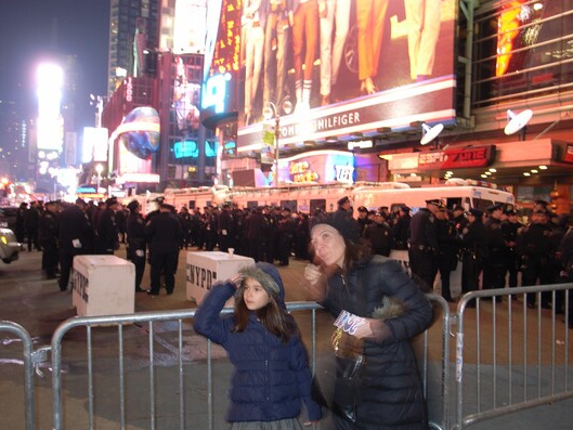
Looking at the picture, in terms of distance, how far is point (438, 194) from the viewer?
19.0 metres

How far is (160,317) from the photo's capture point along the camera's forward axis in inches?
136

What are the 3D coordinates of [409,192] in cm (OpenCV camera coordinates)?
(453, -83, 1977)

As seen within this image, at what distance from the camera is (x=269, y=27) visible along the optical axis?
146 ft

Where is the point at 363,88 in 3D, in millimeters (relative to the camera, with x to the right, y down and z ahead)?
(4607, -7592, 32276)

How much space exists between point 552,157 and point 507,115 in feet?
20.7

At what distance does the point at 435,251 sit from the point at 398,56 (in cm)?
2215

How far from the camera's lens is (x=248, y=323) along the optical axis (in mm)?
2936

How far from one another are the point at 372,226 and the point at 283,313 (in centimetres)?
1013

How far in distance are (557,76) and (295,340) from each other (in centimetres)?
2506

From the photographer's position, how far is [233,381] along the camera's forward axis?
2929 millimetres

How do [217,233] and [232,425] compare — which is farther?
[217,233]

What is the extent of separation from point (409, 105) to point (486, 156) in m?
7.58

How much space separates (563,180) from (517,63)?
6.14 metres

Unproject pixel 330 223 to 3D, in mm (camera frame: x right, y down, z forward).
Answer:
(226, 44, 2749)

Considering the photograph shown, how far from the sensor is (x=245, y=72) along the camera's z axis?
48.5m

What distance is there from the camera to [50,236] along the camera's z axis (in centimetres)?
1351

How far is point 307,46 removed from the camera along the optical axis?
37.7 metres

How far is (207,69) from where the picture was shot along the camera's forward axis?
6479 cm

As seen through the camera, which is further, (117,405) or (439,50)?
(439,50)

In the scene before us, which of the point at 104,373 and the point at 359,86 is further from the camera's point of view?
the point at 359,86

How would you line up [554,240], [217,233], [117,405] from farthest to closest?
[217,233] > [554,240] > [117,405]

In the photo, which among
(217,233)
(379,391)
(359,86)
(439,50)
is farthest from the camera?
(359,86)
